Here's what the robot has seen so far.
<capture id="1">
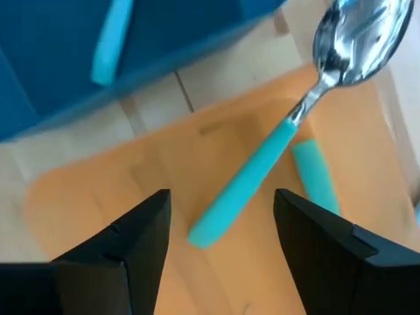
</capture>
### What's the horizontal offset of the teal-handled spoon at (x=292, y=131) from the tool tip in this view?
0.038 m to the right

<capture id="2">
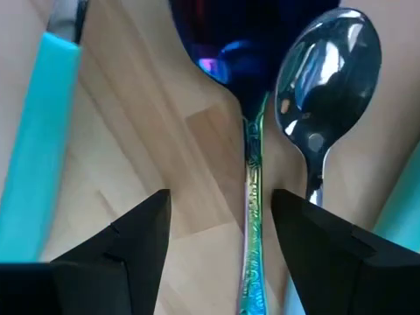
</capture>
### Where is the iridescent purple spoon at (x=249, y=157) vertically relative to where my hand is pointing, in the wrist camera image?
0.022 m up

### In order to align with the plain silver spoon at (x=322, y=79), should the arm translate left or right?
Right

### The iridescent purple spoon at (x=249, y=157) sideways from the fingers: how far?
0.005 m to the right

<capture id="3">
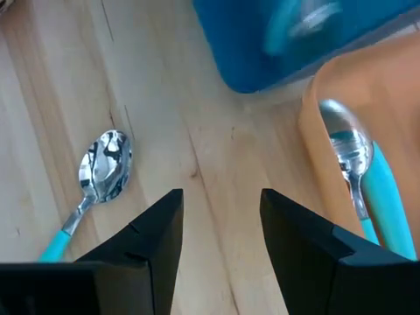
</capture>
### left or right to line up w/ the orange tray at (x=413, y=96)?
Right

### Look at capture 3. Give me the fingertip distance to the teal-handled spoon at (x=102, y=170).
0.117 m

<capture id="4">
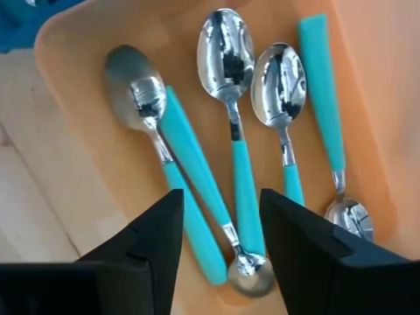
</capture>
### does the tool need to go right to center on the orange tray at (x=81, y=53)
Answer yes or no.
No

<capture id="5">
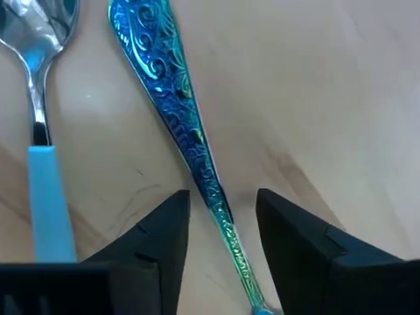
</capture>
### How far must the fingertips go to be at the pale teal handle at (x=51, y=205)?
0.062 m

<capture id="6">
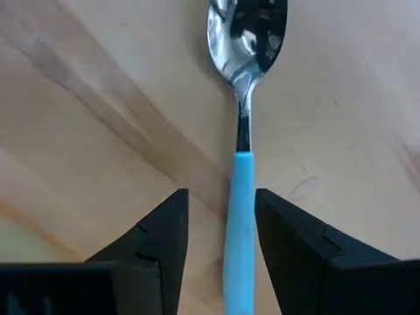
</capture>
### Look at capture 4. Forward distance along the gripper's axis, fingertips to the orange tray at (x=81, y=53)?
0.106 m

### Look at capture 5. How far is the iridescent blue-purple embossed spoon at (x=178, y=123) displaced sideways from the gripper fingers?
0.019 m to the left

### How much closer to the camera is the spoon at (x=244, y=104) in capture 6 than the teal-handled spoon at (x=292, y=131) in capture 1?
0.039 m

